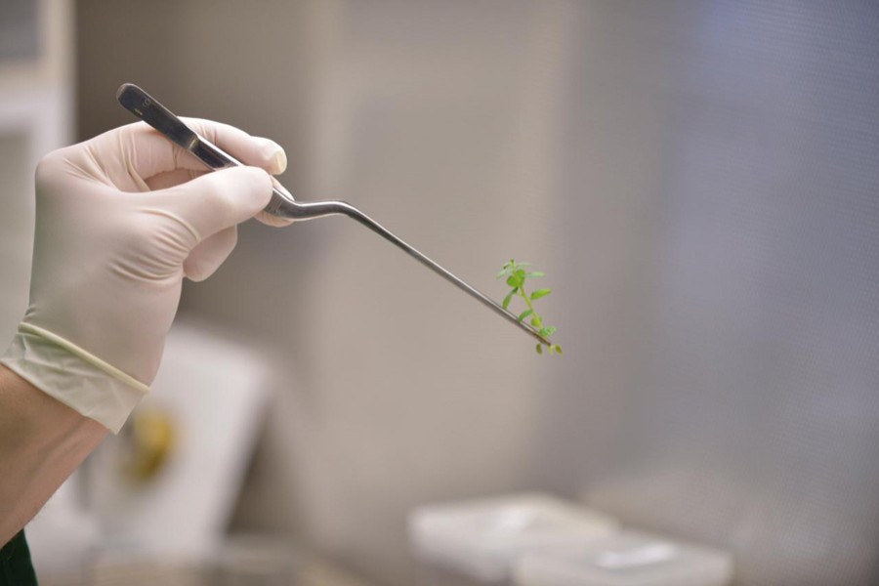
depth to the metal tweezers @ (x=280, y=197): 23.4 inches.
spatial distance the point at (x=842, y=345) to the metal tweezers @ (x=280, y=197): 10.5 inches.
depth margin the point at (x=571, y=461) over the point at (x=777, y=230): 5.1 inches.
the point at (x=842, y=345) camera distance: 26.9 inches.
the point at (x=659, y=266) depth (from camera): 30.6 inches.
